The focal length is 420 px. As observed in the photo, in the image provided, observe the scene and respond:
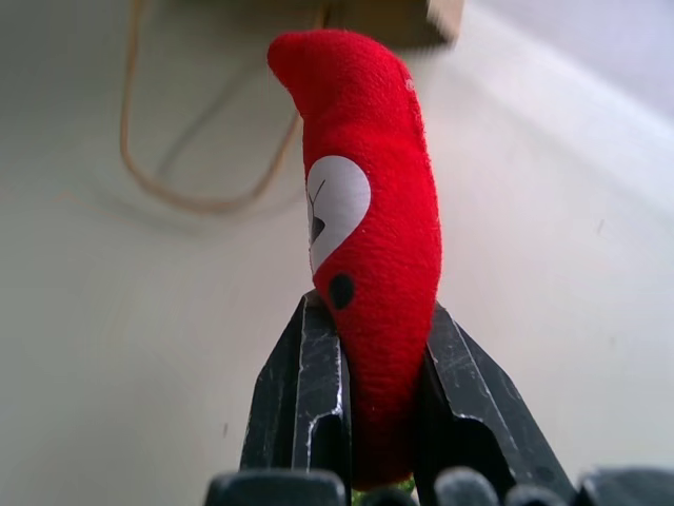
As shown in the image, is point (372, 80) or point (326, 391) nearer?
point (326, 391)

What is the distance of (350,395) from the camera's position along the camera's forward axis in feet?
0.204

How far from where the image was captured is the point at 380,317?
0.203 ft

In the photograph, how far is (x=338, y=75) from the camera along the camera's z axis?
0.270 ft

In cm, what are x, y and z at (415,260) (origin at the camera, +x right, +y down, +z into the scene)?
(1.3, 0.1, 6.4)

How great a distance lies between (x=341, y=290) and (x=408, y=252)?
0.039 ft

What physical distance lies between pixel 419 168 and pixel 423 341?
30 mm

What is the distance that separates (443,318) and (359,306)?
0.053 feet

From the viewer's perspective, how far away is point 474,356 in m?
0.063

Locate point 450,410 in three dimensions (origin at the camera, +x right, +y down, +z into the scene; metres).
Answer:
(0.016, 0.022, 0.057)

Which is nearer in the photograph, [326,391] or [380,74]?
[326,391]

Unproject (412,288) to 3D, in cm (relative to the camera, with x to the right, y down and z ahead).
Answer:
(1.2, 0.5, 6.3)

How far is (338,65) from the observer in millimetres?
83

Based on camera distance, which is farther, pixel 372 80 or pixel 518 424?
pixel 372 80

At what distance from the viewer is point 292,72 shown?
0.098m

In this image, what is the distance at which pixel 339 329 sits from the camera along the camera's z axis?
65 millimetres

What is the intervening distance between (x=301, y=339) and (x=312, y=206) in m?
0.024

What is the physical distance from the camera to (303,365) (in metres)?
0.061

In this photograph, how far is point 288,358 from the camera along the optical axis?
64 mm

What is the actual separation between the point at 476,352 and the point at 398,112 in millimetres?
44
